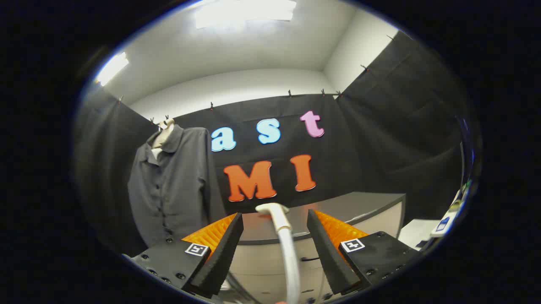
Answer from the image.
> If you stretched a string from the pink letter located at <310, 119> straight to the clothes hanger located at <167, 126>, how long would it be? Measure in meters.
1.148
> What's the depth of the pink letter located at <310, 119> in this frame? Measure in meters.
1.237
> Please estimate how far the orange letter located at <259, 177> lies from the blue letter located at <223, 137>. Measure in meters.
0.520
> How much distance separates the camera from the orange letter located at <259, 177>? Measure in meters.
1.068
